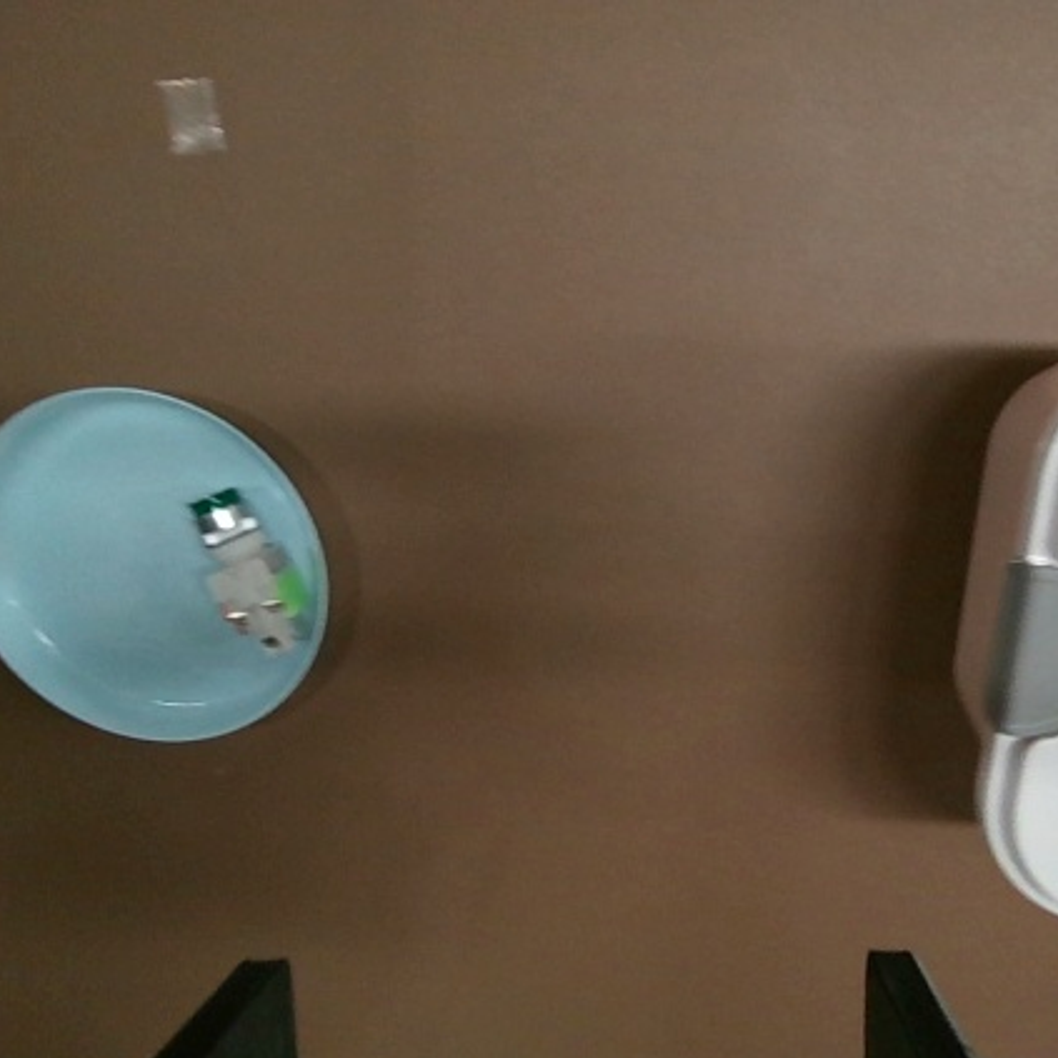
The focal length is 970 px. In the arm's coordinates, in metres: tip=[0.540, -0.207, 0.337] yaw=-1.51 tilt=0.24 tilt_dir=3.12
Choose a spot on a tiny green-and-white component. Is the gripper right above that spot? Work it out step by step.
Tiny green-and-white component: at (251, 571)
Where the gripper would land: (636, 512)
Gap right in the image ≈ -0.185 m
Gap up in the image ≈ -0.017 m
Image right, in the arm's axes = (cos(yaw), sin(yaw)) = (cos(-1.51), sin(-1.51)) = (0.061, -0.998)
Image up, in the arm's axes = (-sin(yaw), cos(yaw)) = (0.998, 0.061)
Move = gap right × image right + gap up × image up = -0.185 × (0.061, -0.998) + (-0.017) × (0.998, 0.061) = (-0.028, 0.184) m
New position = tip + move = (0.540, -0.207) + (-0.028, 0.184) = (0.512, -0.023) m
Distance to move = √((-0.028)² + 0.184²) = 0.186 m
Lined up (within 0.02 m)? 0.186 ≥ 0.02, so no
